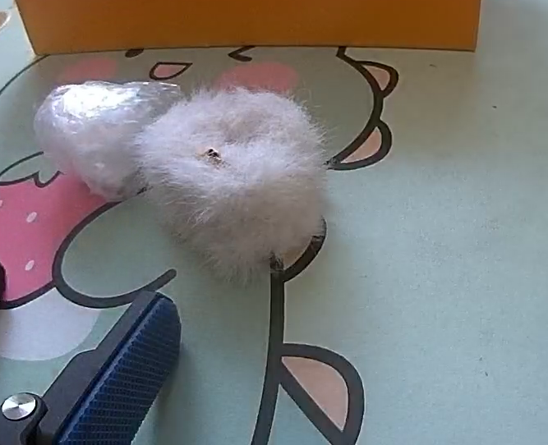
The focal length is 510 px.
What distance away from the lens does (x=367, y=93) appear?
192 millimetres

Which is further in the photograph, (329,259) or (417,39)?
(417,39)

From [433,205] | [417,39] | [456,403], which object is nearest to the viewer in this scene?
[456,403]

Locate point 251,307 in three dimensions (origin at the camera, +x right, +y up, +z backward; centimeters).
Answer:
(-0.7, -2.3, -13.8)

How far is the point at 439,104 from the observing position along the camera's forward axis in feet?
0.585

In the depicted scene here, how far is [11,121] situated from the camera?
23.0 centimetres

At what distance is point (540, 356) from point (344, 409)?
50 mm

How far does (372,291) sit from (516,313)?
39 mm

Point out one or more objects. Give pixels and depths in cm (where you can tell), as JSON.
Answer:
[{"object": "white fluffy puff", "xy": [233, 176]}, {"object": "crumpled clear plastic bag", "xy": [93, 128]}, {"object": "mint-green cartoon table", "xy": [518, 168], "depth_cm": 14.8}]

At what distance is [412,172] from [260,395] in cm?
8.6

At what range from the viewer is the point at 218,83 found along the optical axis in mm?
215

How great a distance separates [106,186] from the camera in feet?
0.535

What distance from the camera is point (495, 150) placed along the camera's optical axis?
155 mm

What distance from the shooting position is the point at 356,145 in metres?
0.173

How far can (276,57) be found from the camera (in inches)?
8.78

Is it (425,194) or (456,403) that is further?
(425,194)

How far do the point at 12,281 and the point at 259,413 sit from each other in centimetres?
10.1

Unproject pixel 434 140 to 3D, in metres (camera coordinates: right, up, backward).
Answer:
(0.055, 0.028, -0.166)
